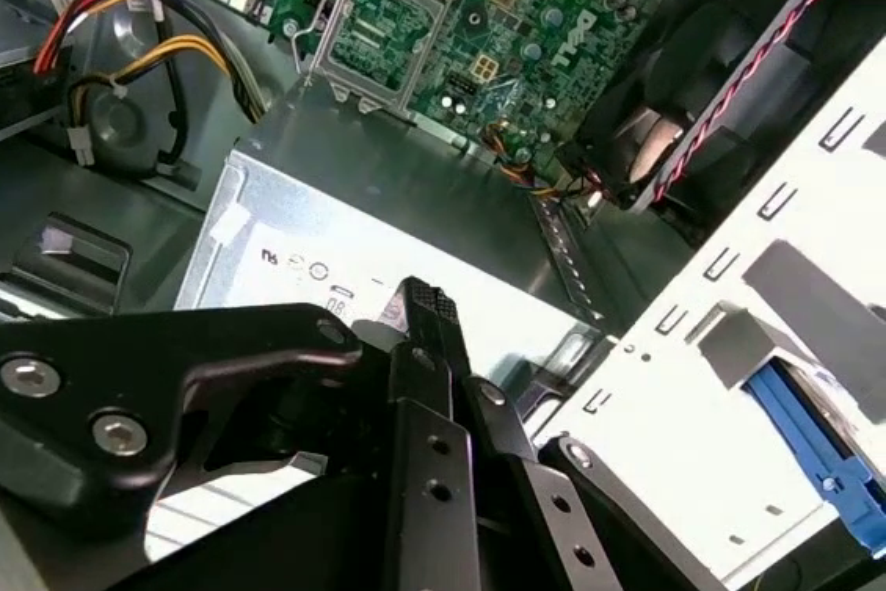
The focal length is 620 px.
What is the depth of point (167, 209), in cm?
34.4
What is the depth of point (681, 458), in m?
0.456
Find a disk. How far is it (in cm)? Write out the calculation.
Pixel: (822, 458)
Endpoints: (806, 474), (849, 440)
Apparent span = sqrt((849 - 806)^2 + (474 - 440)^2) = 55 px
Actual span: about 2.5 cm
Depth = focal length * actual span / apparent span = 620 * 2.5 / 55 = 28.2 cm
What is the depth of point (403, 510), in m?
0.077
